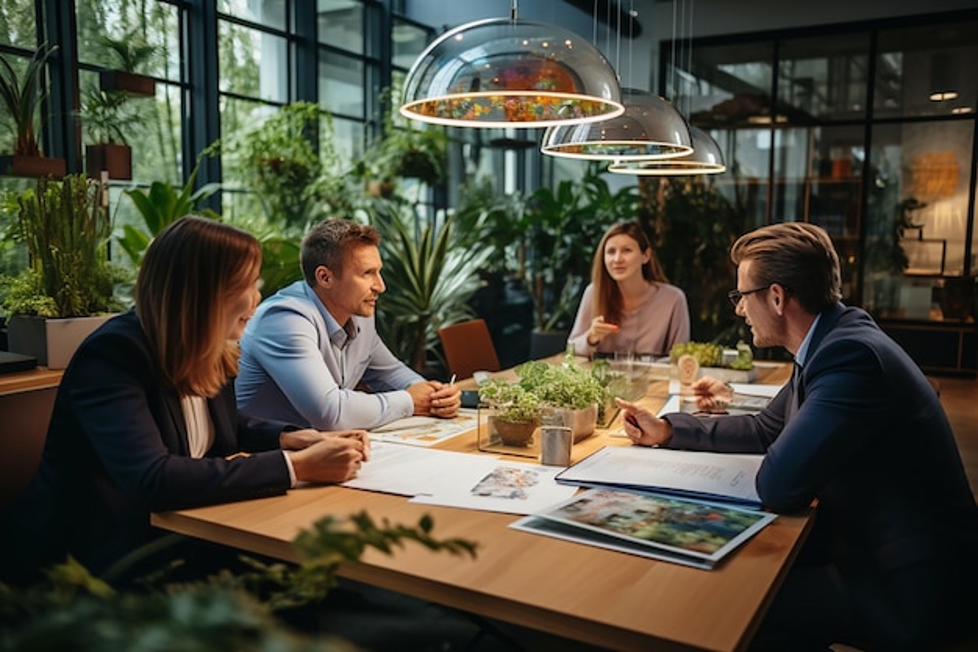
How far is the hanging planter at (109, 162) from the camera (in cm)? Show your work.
Opposite edges: (85, 162), (131, 162)
Actual size ≈ 24.0 cm
Apparent size = 131 − 85 = 46 px
Focal length ≈ 860 px
Depth = focal length × actual size ÷ apparent size = 860 × 24.0 ÷ 46 = 448.7 cm
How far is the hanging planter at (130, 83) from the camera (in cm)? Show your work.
Opposite edges: (99, 79), (155, 87)
Actual size ≈ 30.0 cm
Apparent size = √((155 − 99)² + (87 − 79)²) = 57 px
Depth = focal length × actual size ÷ apparent size = 860 × 30.0 ÷ 57 = 452.6 cm
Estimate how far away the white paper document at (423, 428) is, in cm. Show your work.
Opposite edges: (370, 439), (477, 422)
Actual size ≈ 31.4 cm
Apparent size = √((477 − 370)² + (439 − 422)²) = 108 px
Depth = focal length × actual size ÷ apparent size = 860 × 31.4 ÷ 108 = 250.0 cm
